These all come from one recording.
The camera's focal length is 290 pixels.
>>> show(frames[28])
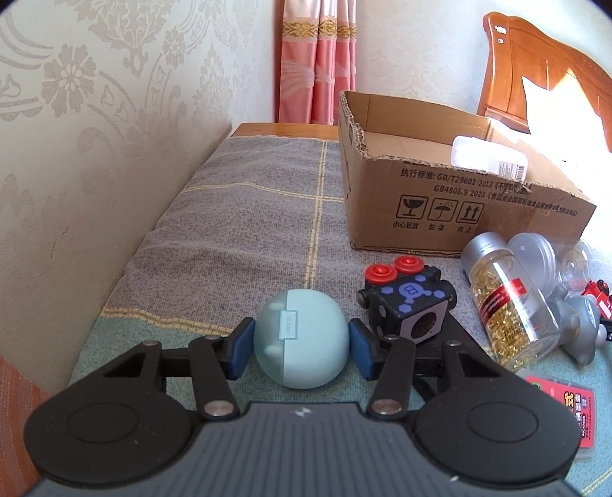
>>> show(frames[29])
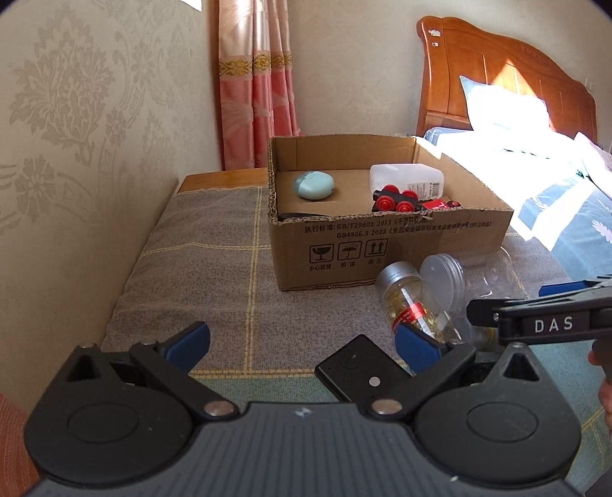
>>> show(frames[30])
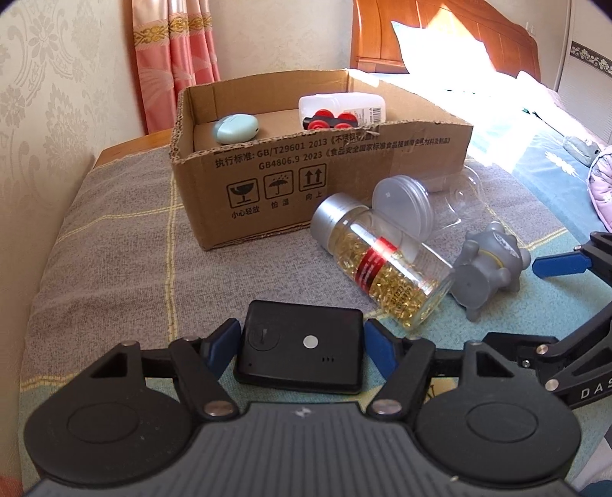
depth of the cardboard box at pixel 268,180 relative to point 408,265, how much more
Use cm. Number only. 3.3
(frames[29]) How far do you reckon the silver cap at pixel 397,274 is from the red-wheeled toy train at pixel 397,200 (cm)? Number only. 9.1
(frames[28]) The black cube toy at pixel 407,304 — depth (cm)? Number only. 13.5
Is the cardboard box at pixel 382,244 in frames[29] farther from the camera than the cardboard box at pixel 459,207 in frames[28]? yep
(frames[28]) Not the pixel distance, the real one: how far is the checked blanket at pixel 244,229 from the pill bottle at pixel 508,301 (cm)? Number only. 19.4
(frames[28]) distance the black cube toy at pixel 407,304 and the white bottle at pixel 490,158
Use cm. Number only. 22.9
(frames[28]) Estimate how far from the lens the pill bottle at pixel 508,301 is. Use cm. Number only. 13.7
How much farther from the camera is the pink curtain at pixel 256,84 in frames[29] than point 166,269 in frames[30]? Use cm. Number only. 53.3
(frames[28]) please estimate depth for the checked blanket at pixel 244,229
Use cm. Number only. 22.0
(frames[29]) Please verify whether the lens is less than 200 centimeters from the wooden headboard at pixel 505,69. yep
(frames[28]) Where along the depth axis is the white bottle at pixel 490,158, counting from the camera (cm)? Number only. 24.7
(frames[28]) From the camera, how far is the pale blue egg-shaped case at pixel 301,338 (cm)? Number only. 12.6
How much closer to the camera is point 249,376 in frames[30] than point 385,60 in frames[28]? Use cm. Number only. 93.8
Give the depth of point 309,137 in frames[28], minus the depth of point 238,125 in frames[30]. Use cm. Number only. 10.1
